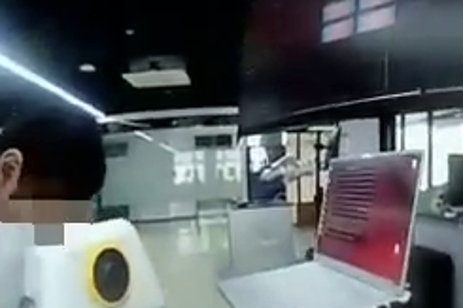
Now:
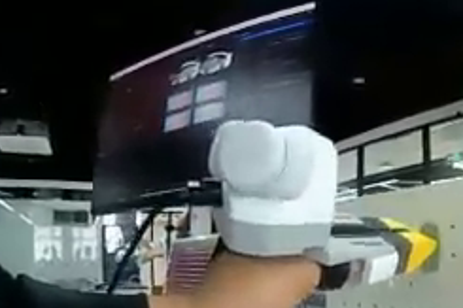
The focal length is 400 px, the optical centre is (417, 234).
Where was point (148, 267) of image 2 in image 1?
[295, 185]
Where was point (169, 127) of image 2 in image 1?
[327, 38]
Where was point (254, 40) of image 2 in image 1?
out of view
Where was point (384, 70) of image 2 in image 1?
out of view
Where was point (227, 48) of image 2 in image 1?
out of view
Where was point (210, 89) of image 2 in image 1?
out of view
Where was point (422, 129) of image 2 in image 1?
out of view
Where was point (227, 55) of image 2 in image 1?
out of view
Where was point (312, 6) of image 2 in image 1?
out of view
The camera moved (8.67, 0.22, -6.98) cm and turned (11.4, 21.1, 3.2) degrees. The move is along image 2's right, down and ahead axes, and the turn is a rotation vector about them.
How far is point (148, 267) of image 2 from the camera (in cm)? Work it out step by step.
In image 1: (295, 185)
Lens distortion: too large to triangulate
Depth by eye ≈ 397.6 cm
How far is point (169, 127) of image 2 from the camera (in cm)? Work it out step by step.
In image 1: (327, 38)
Lens distortion: too large to triangulate
Depth by eye ≈ 67.1 cm
